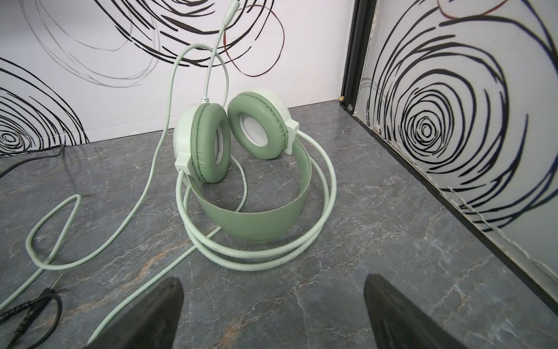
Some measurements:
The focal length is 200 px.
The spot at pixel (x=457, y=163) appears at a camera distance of 0.269 meters.
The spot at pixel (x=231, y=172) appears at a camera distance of 0.299 meters.
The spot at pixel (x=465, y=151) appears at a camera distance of 0.256 meters.
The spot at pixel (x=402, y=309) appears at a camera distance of 0.069 meters.
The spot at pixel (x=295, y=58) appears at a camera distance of 0.423 meters.
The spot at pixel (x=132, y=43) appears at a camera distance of 0.364 meters.
